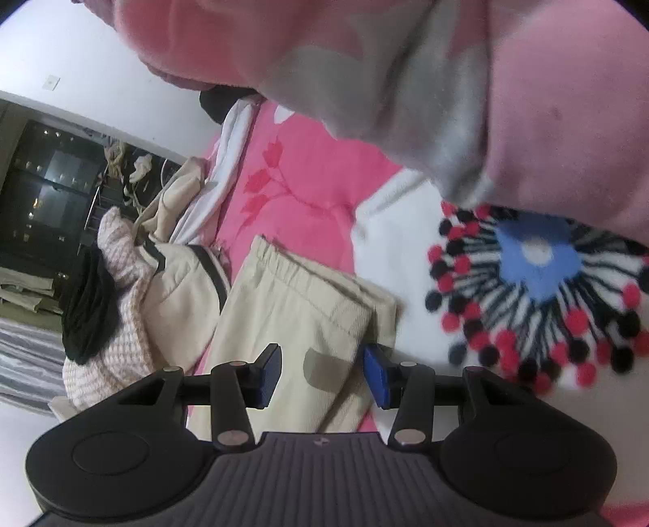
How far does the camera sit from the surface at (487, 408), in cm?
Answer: 6.3 cm
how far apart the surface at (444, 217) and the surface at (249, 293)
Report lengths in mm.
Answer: 169 mm
